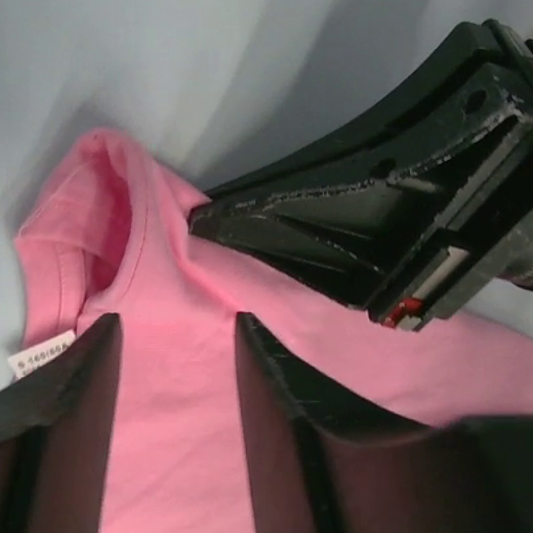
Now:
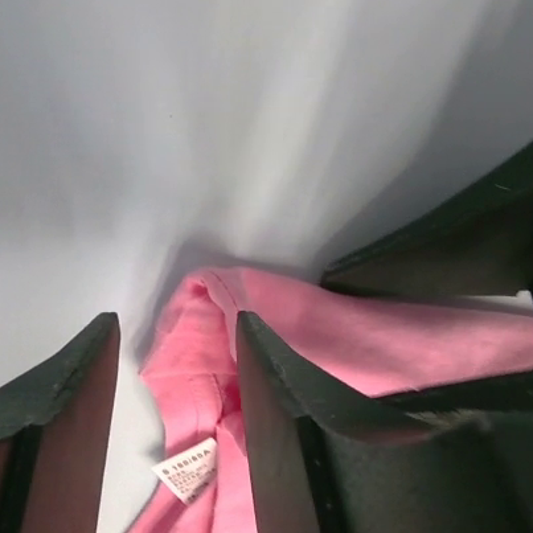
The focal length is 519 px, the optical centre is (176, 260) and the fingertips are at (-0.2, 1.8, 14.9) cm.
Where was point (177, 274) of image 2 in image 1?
[71, 135]
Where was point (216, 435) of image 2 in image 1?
[76, 327]
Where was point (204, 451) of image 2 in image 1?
[62, 344]
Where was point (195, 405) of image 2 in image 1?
[60, 282]
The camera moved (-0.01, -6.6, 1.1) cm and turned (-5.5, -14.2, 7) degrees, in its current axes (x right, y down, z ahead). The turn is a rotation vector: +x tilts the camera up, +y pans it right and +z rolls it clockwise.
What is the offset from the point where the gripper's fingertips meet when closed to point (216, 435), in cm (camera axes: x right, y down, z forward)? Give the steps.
Match in image 1: (76, 327)
Lens distortion: small
With the camera's turn undone = (76, 327) rotated by (5.5, 14.2, -7) degrees = (212, 280)
Parallax in y = 280 − 435 = -155 px
Pixels from centre = 280 − 260 = 20 px
Depth = (focal length × move down − pixels from centre × move ahead) / parallax = (519 × (-6.6) − 20 × 1.1) / (-155) = (-3425.4 − 22) / (-155) = -3447.4 / (-155) = 22.2 cm
Right of the camera = (x − centre x) × depth / focal length = (216 − 176) × 22.2 / 519 = 1.7 cm
Down from the camera = (y − centre y) × depth / focal length = (435 − 260) × 22.2 / 519 = 7.5 cm
Offset = (right, down, depth) − fingertips = (1.7, 7.5, 22.2) − (-0.2, 1.8, 14.9) = (1.9, 5.7, 7.3) cm
Is that point where the fingertips would close? no
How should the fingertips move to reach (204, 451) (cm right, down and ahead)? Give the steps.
Match in image 1: (62, 344)
Lens distortion: small
With the camera's turn undone = (62, 344) rotated by (5.5, 14.2, -7) degrees = (200, 297)
Parallax in y = 297 − 451 = -154 px
Pixels from centre = 297 − 260 = 37 px
Depth = (focal length × move down − pixels from centre × move ahead) / parallax = (519 × (-6.6) − 37 × 1.1) / (-154) = (-3425.4 − 40.7) / (-154) = -3466.1 / (-154) = 22.5 cm
Right of the camera = (x − centre x) × depth / focal length = (204 − 176) × 22.5 / 519 = 1.2 cm
Down from the camera = (y − centre y) × depth / focal length = (451 − 260) × 22.5 / 519 = 8.3 cm
Offset = (right, down, depth) − fingertips = (1.2, 8.3, 22.5) − (-0.2, 1.8, 14.9) = (1.4, 6.5, 7.6) cm
Is that point where the fingertips would close? no
